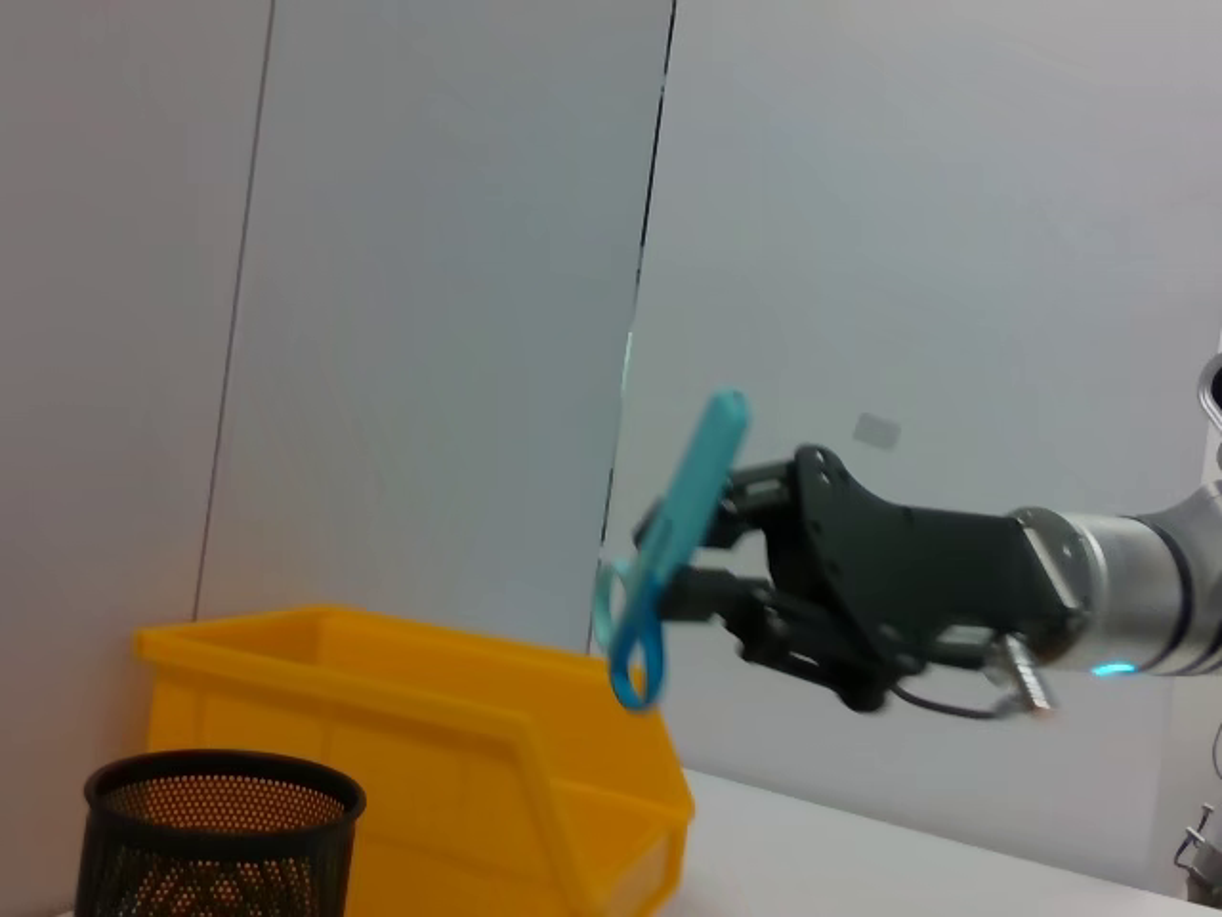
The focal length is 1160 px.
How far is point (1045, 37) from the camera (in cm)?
79.3
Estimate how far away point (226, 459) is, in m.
0.547
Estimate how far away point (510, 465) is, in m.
0.774
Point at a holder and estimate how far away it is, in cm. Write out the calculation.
Pixel: (220, 841)
Endpoints: (84, 832), (354, 832)
Size in pixels = 354 - 84 = 270 px
Real size ≈ 7.5 cm
Distance from the camera = focal length * real size / size in pixels = 1160 * 7.5 / 270 = 32.2 cm
